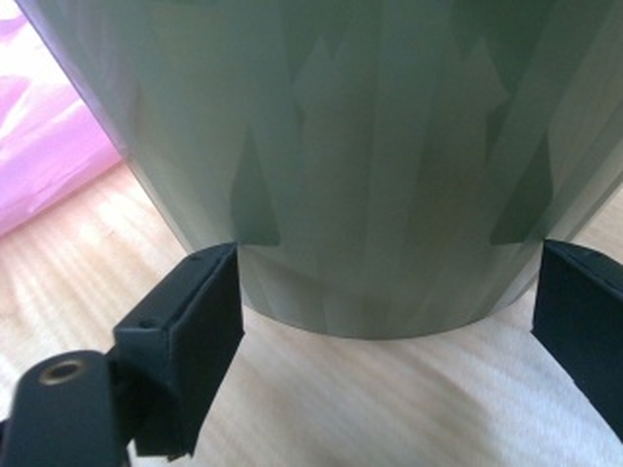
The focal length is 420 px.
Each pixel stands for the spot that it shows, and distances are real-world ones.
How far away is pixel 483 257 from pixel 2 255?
16.0 cm

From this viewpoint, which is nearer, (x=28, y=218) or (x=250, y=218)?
(x=250, y=218)

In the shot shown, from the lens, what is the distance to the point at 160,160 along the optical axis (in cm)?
9.4

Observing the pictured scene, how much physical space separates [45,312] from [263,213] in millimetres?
94

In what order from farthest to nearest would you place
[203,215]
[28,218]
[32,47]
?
[32,47]
[28,218]
[203,215]

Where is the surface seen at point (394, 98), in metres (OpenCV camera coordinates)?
(0.013, -0.021, 0.064)

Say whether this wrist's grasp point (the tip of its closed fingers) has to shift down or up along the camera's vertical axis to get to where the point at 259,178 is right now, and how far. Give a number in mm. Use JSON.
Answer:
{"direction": "up", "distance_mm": 17}

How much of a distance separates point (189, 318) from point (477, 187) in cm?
5.6

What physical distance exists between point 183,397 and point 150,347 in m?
0.010

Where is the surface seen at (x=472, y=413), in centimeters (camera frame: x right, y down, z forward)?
(4.4, 4.9, 11.2)

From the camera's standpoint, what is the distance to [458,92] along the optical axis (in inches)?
2.44

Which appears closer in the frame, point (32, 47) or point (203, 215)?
point (203, 215)

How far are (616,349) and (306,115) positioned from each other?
6.5cm

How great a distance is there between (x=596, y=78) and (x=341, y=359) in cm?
9.5

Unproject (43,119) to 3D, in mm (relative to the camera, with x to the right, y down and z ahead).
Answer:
(-124, -53, 208)

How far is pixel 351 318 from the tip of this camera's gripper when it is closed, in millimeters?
20

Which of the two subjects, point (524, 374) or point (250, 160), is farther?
point (524, 374)

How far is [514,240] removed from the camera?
0.264 feet

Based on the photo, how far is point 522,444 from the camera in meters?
0.106

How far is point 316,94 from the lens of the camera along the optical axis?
66 millimetres

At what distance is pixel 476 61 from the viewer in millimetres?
58

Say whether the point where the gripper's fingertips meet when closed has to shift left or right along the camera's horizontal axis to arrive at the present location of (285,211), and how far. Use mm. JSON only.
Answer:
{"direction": "left", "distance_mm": 24}

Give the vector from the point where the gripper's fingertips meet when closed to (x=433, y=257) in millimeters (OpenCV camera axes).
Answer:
(9, -1, -16)

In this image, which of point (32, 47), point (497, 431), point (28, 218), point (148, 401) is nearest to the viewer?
point (148, 401)

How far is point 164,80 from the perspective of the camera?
7.3 cm

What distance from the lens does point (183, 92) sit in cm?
7.3

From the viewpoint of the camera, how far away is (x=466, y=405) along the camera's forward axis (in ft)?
0.373
